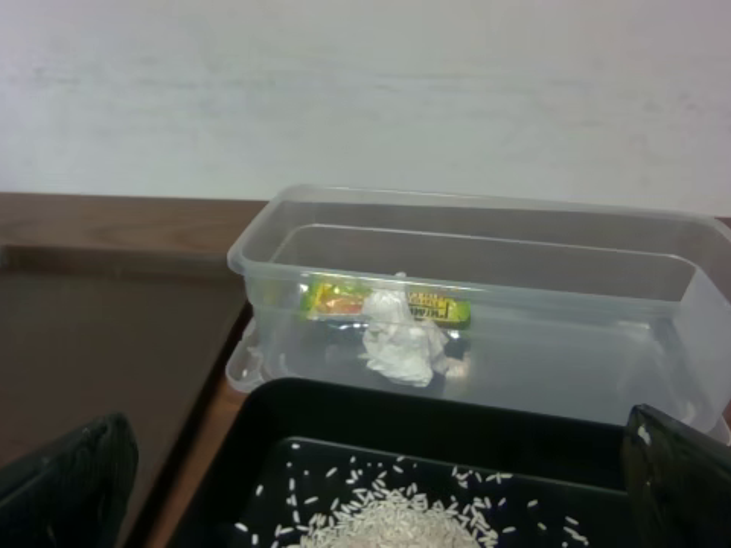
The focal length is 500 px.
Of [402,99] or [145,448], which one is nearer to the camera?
[145,448]

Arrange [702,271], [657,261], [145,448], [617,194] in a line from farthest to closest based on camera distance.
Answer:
[617,194], [657,261], [702,271], [145,448]

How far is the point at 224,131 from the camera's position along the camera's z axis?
0.574 m

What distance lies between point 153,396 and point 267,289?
11.6cm

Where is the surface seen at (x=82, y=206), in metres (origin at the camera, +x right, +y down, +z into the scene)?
(-0.344, -0.083, 0.599)

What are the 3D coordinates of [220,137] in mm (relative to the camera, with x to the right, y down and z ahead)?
(-170, -160, 578)

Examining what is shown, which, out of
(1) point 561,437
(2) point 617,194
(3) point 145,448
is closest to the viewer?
(1) point 561,437

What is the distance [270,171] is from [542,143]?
318 millimetres

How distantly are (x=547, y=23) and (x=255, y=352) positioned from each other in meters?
0.427

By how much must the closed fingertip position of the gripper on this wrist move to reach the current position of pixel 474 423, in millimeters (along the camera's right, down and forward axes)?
(59, 47, 173)

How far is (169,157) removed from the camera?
23.48 inches

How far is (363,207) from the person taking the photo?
0.374 m

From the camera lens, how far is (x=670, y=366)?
1.118 feet

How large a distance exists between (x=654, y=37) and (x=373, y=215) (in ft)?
1.188

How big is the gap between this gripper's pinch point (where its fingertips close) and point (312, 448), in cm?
21.0

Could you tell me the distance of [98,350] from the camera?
36.7 centimetres

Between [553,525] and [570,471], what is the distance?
0.103ft

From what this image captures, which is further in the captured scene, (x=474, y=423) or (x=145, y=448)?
(x=145, y=448)

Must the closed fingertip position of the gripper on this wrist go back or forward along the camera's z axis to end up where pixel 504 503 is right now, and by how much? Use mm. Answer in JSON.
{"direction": "forward", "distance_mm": 165}

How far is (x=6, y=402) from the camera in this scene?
1.053ft

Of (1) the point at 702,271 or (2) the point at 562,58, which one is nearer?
(1) the point at 702,271

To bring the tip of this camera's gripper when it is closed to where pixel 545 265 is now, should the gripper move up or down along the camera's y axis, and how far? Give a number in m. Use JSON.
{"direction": "up", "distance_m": 0.041}

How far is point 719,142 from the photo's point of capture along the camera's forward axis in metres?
0.538

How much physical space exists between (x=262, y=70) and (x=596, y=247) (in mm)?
387

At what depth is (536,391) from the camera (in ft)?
1.088

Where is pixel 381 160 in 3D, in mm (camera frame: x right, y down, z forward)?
(19, -133, 578)

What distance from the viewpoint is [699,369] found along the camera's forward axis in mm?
304
